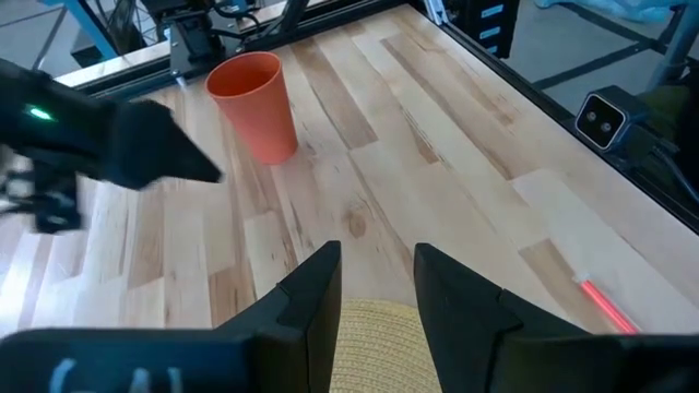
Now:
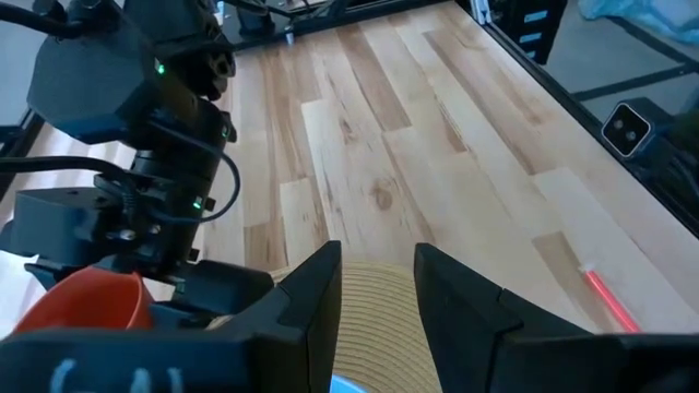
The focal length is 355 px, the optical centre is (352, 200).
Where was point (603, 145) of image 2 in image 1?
[580, 140]
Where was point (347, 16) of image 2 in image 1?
[300, 31]
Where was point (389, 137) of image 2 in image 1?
[356, 155]
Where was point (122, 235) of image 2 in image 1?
moved
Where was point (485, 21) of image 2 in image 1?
[442, 21]
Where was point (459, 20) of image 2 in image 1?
[415, 23]
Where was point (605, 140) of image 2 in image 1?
[580, 134]
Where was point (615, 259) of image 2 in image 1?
[609, 262]
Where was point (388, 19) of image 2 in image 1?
[343, 29]
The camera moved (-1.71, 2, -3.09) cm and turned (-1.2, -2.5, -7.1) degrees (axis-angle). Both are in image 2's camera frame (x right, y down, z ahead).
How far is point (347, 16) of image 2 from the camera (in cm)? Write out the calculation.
In image 1: (300, 31)
Lens distortion: small
With the camera's turn undone = (300, 31) rotated by (1.2, 2.5, 7.1) degrees = (337, 18)
Parallax in x = 337 − 347 = -10 px
Pixels from centre = 337 − 352 = -15 px
Depth = (focal length × move right − pixels from centre × move ahead) ÷ parallax = (355 × (-1.71) − (-15) × (-3.09)) ÷ (-10) = (-607.05 − 46.35) ÷ (-10) = -653.4 ÷ (-10) = 65.3 cm
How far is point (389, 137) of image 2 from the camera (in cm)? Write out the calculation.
In image 1: (356, 155)
Lens distortion: small
With the camera's turn undone = (356, 155) rotated by (1.2, 2.5, 7.1) degrees = (378, 149)
Parallax in y = 149 − 137 = 12 px
Pixels from centre = 149 − 200 = -51 px
Depth = (focal length × move down − pixels from centre × move ahead) ÷ parallax = (355 × 2 − (-51) × (-3.09)) ÷ 12 = (710 − 157.59) ÷ 12 = 552.41 ÷ 12 = 46.0 cm
